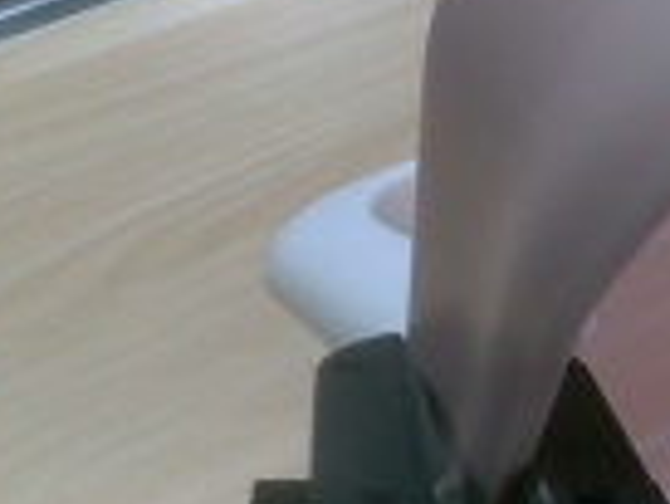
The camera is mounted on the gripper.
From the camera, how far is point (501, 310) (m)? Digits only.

0.082

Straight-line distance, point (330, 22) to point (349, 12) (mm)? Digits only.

9

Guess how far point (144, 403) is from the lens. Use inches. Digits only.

13.2

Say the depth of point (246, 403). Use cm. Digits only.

33.4

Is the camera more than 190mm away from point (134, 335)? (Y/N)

Y.

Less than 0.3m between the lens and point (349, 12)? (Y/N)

N.

